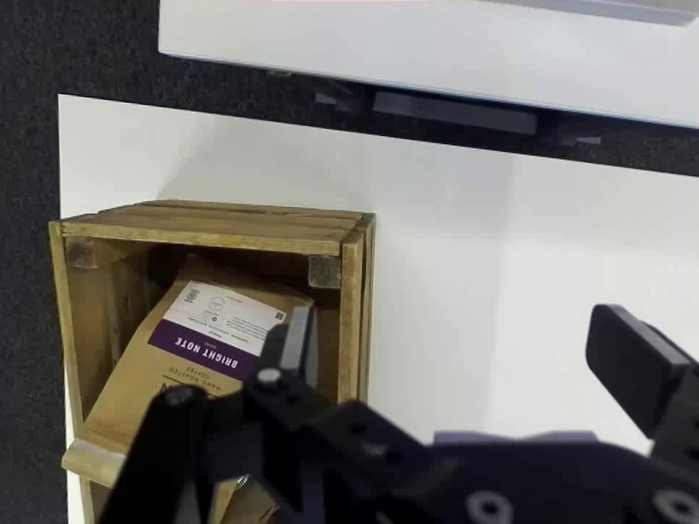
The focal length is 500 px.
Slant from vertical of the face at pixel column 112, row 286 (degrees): 0
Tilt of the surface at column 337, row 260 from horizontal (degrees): 3
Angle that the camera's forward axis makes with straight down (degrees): 16
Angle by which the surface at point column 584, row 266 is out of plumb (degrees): 90
